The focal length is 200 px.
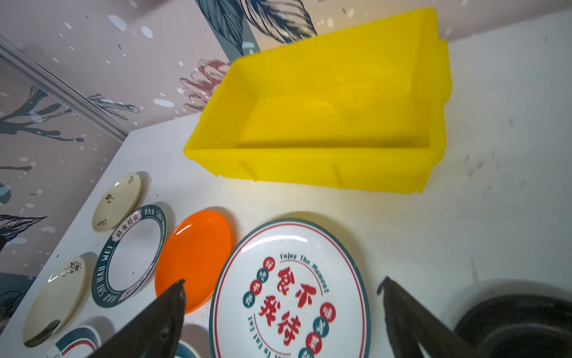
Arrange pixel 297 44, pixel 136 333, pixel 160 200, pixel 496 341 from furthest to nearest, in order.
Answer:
1. pixel 160 200
2. pixel 297 44
3. pixel 496 341
4. pixel 136 333

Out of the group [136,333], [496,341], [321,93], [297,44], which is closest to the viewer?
[136,333]

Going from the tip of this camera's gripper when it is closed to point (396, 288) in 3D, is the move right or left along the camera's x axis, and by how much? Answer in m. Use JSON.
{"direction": "right", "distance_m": 0.048}

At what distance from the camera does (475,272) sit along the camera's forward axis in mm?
205

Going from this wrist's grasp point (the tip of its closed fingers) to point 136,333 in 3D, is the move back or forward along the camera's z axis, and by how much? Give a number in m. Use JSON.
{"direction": "back", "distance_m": 0.030}

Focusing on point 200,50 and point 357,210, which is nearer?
point 357,210

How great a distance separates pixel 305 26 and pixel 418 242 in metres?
0.41

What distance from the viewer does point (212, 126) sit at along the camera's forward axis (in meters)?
0.39

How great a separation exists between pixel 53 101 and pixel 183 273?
69.4cm

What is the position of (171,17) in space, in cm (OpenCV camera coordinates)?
(-23.9, -31.6, 42.6)

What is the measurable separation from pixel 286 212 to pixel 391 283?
0.787 ft

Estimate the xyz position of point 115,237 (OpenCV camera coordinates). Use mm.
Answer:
(-369, 124, 440)

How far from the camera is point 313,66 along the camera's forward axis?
395 millimetres

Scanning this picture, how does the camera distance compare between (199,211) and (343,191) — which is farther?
(199,211)

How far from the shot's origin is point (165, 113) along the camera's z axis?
65.2 centimetres

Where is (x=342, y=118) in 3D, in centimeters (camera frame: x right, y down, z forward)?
(10.6, -9.9, 36.5)

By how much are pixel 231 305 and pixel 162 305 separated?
24.2 centimetres

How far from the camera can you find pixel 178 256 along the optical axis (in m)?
0.36

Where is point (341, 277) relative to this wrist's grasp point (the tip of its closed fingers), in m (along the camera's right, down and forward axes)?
(0.070, 0.065, 0.151)

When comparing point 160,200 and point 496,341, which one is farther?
point 160,200

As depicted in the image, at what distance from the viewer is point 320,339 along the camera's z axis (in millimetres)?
228

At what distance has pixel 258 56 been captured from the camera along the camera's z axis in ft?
1.35

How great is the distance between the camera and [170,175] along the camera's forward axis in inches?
19.60

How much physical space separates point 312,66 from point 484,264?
0.37 metres

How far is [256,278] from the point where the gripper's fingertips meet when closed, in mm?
218

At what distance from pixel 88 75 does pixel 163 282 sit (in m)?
0.61

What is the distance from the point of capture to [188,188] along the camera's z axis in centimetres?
44.7
